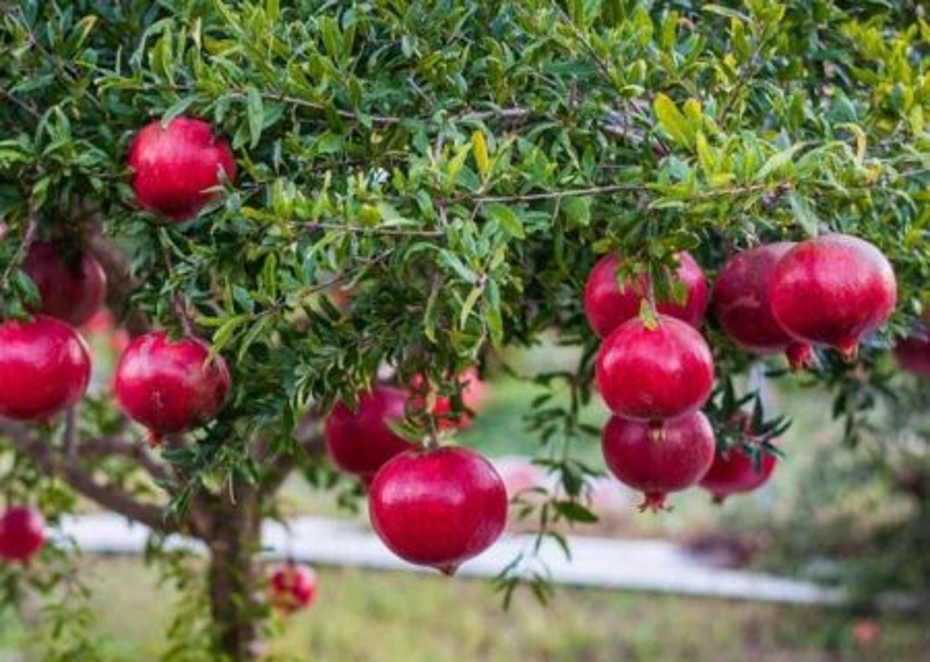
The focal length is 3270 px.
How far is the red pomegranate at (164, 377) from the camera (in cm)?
233.7
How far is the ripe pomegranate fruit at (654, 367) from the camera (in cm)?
224.8
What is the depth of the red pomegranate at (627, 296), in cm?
230.3
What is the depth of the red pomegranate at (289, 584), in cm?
331.3
